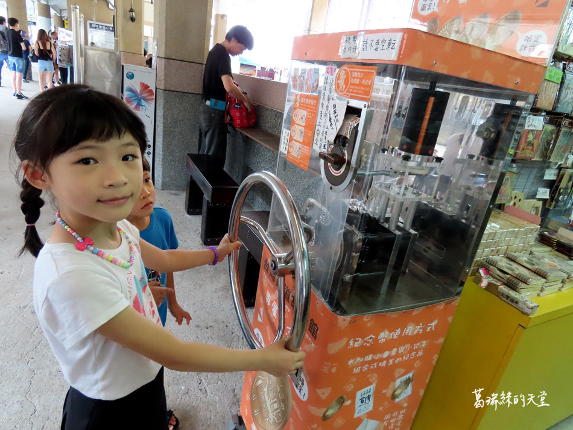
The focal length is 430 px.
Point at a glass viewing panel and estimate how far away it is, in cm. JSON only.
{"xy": [394, 183], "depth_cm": 106.4}
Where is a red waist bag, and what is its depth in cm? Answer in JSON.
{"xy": [239, 113], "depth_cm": 336.8}
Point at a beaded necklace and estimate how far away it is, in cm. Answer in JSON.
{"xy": [97, 251], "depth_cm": 84.8}
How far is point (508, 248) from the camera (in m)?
1.55
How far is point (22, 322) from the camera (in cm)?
197.6
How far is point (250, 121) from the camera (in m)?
3.47
